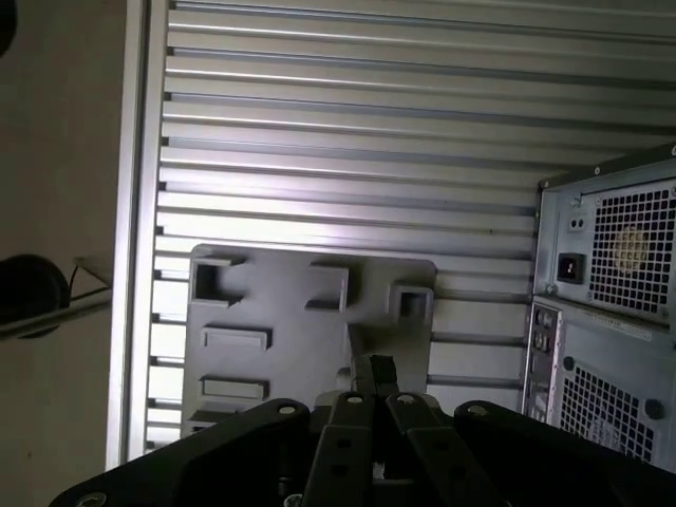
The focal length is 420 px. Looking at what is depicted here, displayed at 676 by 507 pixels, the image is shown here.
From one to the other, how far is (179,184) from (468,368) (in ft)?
1.015

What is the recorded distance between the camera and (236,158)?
37.0cm

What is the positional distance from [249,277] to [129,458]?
20.5cm

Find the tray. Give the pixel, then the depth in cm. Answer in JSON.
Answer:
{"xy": [307, 316], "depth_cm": 36.8}

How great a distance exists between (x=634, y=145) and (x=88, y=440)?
54.99 inches

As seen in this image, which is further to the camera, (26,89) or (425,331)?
(26,89)

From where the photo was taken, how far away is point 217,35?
0.365 metres

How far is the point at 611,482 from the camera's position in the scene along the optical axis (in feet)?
0.262

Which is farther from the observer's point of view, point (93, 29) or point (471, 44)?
point (93, 29)

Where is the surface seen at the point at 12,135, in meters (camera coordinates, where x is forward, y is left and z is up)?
(1.144, 0.905, 0.339)

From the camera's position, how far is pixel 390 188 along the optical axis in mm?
369

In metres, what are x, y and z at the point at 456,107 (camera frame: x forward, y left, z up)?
(0.364, -0.104, 0.132)

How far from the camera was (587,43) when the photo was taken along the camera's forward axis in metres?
0.359

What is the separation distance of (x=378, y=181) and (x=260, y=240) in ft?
0.385

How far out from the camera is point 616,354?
0.835 feet

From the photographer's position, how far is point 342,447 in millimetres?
93

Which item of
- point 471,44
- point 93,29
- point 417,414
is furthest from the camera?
point 93,29

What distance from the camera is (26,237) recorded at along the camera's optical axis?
1.159 m
